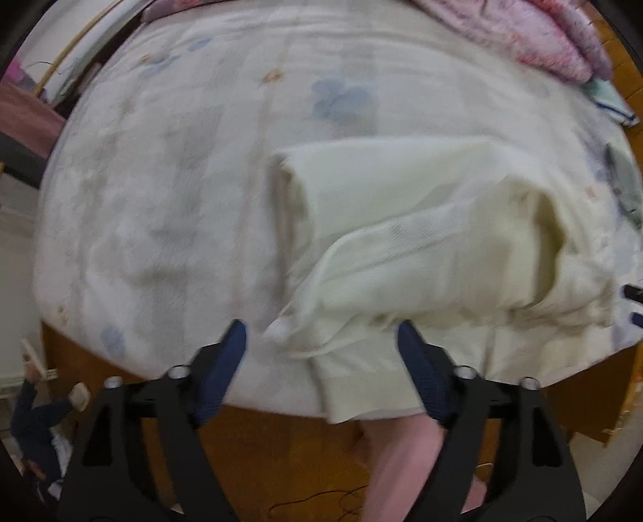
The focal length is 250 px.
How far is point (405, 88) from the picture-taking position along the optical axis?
0.909 ft

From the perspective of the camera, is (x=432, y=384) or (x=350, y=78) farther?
(x=350, y=78)

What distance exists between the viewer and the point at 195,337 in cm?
25.4

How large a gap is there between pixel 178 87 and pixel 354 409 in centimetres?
55.6

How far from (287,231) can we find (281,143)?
117 millimetres

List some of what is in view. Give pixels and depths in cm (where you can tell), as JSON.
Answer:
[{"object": "bed", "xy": [161, 201], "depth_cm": 27.5}, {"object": "cream garment", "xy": [422, 241]}]

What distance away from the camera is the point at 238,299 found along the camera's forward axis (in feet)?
0.850

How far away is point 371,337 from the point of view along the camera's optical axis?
0.785 feet

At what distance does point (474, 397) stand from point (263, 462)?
103.9cm

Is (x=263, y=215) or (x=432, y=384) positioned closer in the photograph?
(x=432, y=384)

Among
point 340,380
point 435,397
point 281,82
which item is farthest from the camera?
point 281,82

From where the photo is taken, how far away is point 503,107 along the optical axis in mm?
279

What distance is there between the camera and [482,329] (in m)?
0.233

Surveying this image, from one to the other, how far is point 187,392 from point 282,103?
0.339m

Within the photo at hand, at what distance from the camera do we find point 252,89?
0.960ft

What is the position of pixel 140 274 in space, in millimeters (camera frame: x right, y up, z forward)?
(-241, -20, 263)

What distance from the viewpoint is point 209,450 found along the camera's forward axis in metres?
0.711

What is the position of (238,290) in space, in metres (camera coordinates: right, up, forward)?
(-0.092, -0.034, 0.260)
